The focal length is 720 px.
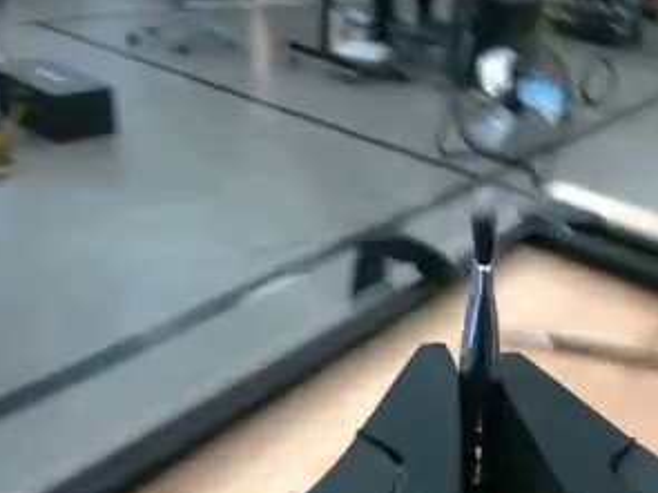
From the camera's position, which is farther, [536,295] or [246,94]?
[246,94]

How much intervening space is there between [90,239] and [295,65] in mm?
2452

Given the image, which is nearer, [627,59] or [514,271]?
[514,271]

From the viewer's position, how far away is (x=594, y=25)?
4.911 metres

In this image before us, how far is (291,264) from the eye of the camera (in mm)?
2298

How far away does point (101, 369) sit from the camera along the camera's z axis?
1.790 meters

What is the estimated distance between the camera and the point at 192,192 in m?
2.734

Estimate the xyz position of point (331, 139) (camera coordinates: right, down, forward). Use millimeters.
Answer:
(22, -493, 3363)

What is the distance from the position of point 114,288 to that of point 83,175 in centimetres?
85.1

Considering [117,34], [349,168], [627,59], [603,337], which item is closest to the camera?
[603,337]

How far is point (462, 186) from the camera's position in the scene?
9.758 ft

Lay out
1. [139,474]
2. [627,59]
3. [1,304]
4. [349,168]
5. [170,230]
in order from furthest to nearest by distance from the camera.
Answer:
[627,59], [349,168], [170,230], [1,304], [139,474]

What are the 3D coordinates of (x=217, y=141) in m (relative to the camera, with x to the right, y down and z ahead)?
(-0.472, -0.457, 3.241)

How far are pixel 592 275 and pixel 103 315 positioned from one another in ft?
5.363

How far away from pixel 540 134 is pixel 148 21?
3.032 m

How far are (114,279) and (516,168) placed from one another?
1.852 meters

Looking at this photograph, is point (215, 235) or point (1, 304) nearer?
point (1, 304)

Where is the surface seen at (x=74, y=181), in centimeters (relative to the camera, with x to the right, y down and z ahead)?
(-90.7, -23.4, 274.4)

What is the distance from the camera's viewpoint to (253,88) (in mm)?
3982

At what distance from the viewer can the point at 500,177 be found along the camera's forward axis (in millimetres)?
3108

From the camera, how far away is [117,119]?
3347mm

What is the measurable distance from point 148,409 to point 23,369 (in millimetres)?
336

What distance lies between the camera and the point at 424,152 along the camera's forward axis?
3.294 metres
